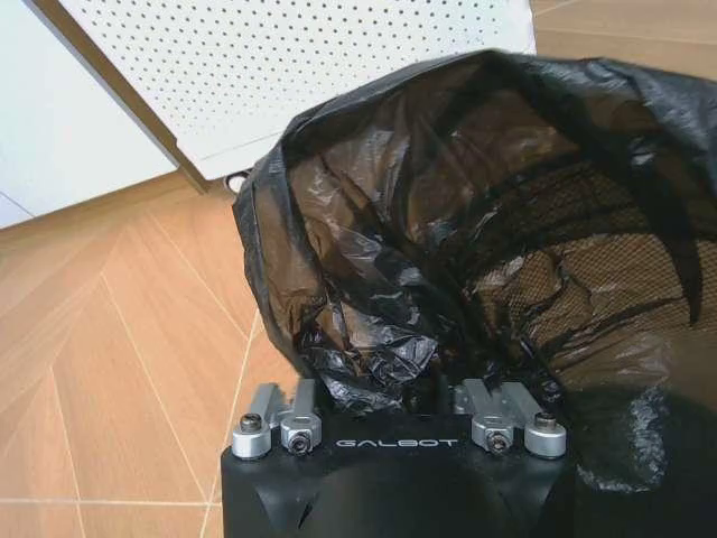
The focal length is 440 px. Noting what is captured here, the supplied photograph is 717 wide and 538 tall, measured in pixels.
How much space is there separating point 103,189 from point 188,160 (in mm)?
198

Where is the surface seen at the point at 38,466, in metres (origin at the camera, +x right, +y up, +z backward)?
(-0.448, -0.266, -0.618)

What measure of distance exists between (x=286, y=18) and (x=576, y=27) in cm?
48.4

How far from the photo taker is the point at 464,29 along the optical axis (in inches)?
21.26

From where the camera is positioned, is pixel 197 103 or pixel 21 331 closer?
pixel 197 103

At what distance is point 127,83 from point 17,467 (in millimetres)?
594

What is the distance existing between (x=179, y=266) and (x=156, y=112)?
0.250m

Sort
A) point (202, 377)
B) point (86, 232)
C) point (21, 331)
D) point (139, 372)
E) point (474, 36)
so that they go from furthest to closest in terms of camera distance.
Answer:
point (86, 232)
point (21, 331)
point (139, 372)
point (202, 377)
point (474, 36)

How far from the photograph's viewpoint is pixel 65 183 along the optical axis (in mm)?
847

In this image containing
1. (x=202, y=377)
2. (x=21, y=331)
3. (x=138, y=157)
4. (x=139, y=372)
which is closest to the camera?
(x=202, y=377)

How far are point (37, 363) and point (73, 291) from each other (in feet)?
0.495

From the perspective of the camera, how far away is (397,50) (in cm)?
56.7

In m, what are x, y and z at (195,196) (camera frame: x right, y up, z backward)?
(-0.320, 0.158, -0.867)

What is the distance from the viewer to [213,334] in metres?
0.633

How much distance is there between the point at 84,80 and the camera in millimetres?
667

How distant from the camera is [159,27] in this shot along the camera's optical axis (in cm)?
56.4

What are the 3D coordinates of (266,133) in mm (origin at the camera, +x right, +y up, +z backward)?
(-144, 223, -686)

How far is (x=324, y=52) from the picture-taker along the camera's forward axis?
0.575m

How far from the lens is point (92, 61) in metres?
0.651

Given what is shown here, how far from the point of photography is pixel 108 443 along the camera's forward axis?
1.946 ft

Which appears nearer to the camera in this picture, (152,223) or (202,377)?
(202,377)

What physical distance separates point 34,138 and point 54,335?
13.73 inches
